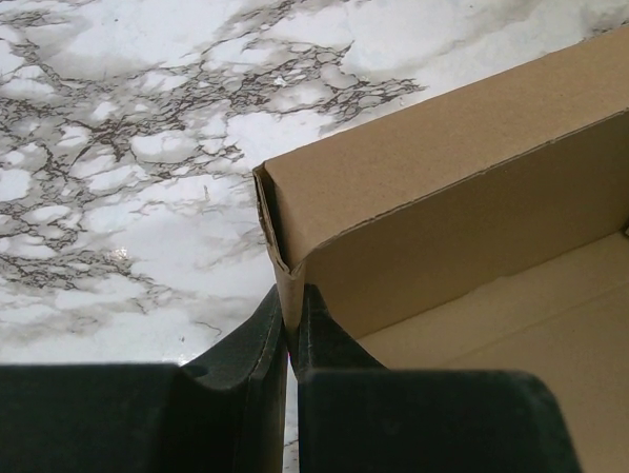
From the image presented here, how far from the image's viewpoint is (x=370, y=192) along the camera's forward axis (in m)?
0.10

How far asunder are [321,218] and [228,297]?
0.13 m

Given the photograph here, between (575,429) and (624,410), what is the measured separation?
0.03 meters

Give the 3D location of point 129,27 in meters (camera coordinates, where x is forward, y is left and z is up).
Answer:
(0.280, 0.126, 0.142)

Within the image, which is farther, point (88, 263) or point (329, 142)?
point (88, 263)

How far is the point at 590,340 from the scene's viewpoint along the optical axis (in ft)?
0.68

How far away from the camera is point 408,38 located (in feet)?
0.91

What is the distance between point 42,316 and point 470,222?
0.724 ft

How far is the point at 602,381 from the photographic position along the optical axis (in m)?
0.20

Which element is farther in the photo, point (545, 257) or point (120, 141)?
point (120, 141)

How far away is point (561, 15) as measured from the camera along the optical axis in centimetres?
28.3

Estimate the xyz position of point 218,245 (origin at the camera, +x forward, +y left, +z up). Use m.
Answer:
(0.228, 0.053, -0.005)

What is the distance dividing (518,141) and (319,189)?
0.187 ft

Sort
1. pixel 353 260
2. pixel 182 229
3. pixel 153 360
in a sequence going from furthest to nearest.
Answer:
pixel 182 229 > pixel 153 360 > pixel 353 260

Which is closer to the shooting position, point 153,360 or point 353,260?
point 353,260

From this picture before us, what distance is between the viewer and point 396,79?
26.5 centimetres

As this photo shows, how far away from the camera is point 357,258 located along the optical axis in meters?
0.17

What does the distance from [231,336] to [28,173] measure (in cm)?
22.0

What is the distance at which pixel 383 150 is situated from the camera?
0.12 meters

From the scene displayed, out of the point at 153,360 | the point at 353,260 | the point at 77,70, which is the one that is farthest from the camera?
the point at 77,70

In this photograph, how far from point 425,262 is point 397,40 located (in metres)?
0.17

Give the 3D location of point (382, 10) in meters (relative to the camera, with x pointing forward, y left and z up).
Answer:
(0.285, -0.047, 0.156)

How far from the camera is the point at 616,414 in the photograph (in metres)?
0.20
